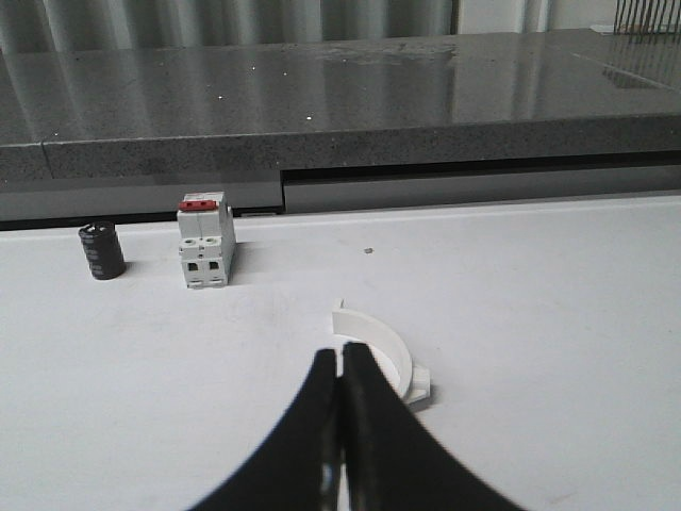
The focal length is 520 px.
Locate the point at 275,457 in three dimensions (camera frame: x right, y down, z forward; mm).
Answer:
(-10, 30, 73)

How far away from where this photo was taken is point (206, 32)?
113.8 cm

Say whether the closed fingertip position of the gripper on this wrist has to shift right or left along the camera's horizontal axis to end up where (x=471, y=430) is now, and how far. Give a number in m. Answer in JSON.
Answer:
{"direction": "right", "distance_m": 0.079}

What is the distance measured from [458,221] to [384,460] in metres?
0.533

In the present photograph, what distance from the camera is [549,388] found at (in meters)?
0.358

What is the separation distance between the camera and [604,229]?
21.88 inches

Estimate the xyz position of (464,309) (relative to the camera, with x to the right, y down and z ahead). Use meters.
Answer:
(0.102, 0.055, 0.442)

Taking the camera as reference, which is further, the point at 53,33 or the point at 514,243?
the point at 53,33

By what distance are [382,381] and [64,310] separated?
1.476 feet

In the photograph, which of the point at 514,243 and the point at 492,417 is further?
the point at 514,243

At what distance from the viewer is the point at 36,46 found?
1180 millimetres

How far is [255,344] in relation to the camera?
414mm

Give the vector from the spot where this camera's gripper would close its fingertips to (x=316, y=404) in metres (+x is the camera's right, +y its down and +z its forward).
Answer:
(-0.005, -0.005, -0.030)

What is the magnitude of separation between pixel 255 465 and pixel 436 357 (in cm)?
33.4

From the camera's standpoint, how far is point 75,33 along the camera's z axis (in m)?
1.160

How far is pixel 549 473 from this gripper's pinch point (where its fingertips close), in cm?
23.6

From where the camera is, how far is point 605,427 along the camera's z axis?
0.326m

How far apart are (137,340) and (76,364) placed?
0.046 m

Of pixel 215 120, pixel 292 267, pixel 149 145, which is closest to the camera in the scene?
pixel 292 267

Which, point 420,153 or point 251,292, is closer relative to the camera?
point 251,292

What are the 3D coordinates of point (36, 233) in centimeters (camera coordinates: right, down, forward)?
(-35.2, -1.2, 60.2)

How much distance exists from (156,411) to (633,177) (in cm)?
58.0

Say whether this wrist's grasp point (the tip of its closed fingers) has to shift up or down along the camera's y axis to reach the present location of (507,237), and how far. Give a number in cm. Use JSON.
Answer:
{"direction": "up", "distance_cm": 3.9}

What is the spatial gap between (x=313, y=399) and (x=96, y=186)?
573 mm

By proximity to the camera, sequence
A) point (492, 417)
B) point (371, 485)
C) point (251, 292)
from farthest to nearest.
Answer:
point (251, 292) → point (492, 417) → point (371, 485)

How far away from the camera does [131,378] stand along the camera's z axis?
38.4 cm

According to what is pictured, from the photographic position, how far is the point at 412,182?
61.9cm
